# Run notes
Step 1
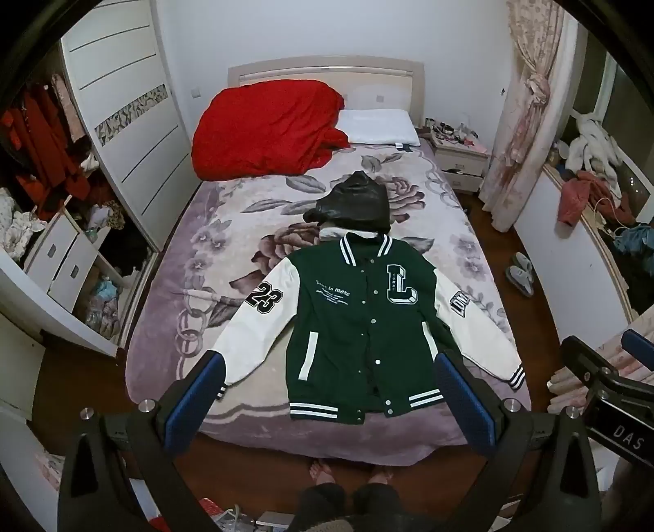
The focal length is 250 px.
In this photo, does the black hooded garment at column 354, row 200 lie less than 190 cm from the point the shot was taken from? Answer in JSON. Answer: {"estimate": true}
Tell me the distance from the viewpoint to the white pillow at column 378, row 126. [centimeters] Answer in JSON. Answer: {"estimate_cm": 134.6}
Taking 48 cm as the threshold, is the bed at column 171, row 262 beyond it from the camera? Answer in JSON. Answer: {"estimate": true}
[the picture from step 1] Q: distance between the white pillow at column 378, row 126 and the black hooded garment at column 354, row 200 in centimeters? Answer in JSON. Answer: {"estimate_cm": 85.1}
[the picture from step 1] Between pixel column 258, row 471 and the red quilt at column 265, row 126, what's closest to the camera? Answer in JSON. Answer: {"estimate": "pixel column 258, row 471"}
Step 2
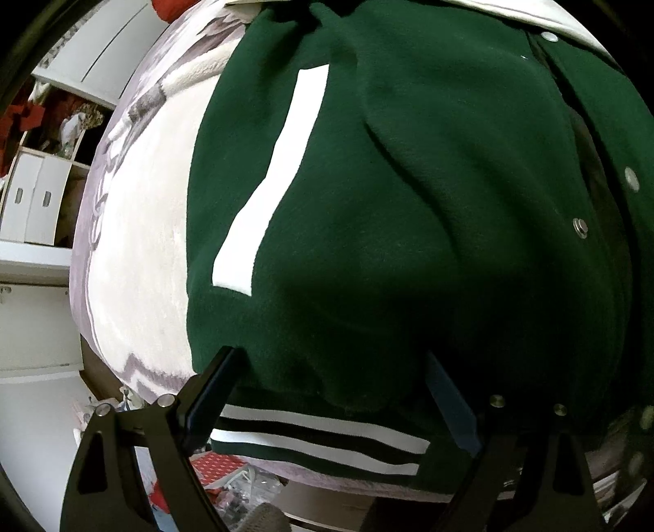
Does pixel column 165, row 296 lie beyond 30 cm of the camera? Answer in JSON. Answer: {"estimate": false}
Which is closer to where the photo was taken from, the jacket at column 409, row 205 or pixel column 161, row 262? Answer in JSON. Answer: {"estimate": "jacket at column 409, row 205"}
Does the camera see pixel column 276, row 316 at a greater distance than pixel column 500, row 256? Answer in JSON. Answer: {"estimate": true}
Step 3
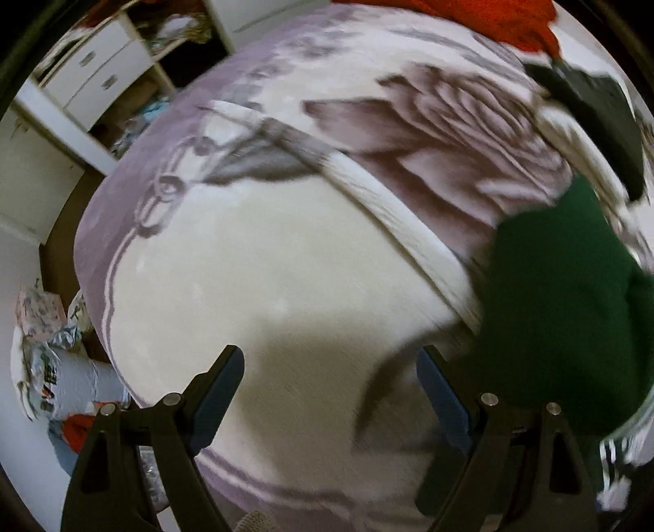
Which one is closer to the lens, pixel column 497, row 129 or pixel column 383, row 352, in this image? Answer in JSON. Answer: {"estimate": "pixel column 383, row 352"}
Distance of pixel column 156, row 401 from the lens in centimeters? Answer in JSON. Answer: {"estimate_cm": 21.8}
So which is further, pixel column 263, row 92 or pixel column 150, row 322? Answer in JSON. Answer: {"estimate": "pixel column 263, row 92"}
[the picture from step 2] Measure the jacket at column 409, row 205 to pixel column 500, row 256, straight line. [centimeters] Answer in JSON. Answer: {"estimate_cm": 3.9}
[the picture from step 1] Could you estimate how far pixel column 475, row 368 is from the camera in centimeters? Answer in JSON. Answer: {"estimate_cm": 60.5}
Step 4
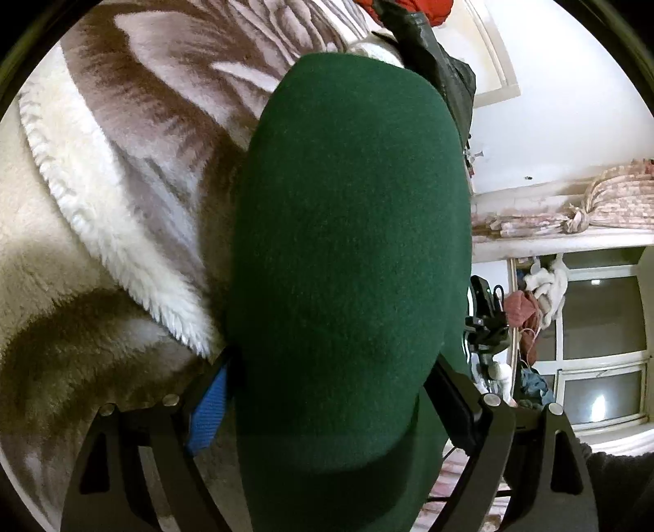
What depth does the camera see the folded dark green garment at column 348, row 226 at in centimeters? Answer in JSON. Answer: {"estimate_cm": 7.6}
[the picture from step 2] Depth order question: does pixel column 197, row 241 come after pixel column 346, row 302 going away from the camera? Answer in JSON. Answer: {"estimate": true}
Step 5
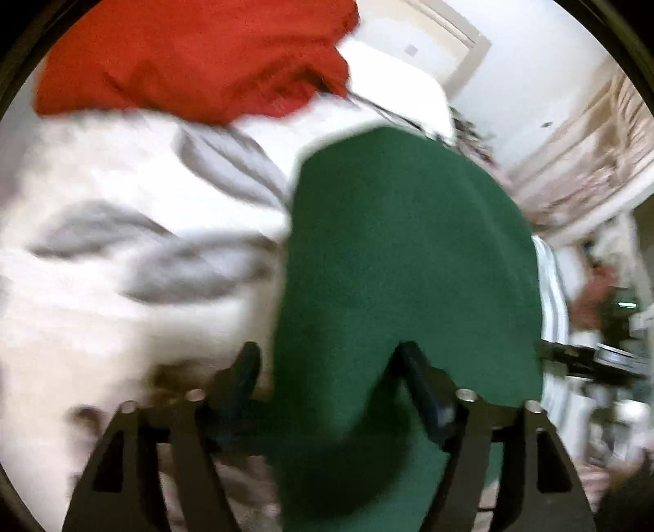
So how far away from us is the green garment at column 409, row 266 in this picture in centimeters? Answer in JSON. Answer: {"estimate_cm": 11.9}
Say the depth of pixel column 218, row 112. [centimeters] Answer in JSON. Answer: {"estimate_cm": 29.5}
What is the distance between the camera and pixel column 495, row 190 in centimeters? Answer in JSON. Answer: {"estimate_cm": 16.5}
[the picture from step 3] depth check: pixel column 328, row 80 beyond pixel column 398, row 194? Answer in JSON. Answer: {"estimate": true}
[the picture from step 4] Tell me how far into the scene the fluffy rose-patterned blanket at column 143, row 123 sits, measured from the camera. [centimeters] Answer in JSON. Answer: {"estimate_cm": 7.5}
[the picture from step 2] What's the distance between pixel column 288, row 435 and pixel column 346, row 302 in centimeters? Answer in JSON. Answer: {"estimate_cm": 7.8}
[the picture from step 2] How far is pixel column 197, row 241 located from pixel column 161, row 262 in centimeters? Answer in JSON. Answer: {"estimate_cm": 5.1}
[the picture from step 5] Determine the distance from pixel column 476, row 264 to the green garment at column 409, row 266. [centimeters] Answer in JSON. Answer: {"estimate_cm": 5.7}
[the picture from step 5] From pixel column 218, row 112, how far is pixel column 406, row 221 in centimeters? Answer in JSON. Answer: {"estimate_cm": 34.7}
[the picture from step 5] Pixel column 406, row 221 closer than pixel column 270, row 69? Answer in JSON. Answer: {"estimate": true}
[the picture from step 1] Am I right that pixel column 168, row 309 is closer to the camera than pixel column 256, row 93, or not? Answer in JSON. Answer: {"estimate": true}
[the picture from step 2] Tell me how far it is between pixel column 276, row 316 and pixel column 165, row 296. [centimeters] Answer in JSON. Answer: {"estimate_cm": 10.8}
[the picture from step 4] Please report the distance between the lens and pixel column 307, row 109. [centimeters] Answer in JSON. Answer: {"estimate_cm": 8.0}
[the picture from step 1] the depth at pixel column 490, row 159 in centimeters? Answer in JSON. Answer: {"estimate_cm": 145.4}
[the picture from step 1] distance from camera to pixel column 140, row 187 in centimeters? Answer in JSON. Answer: {"estimate_cm": 120.8}
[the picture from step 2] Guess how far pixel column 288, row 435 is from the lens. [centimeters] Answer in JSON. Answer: {"estimate_cm": 10.8}
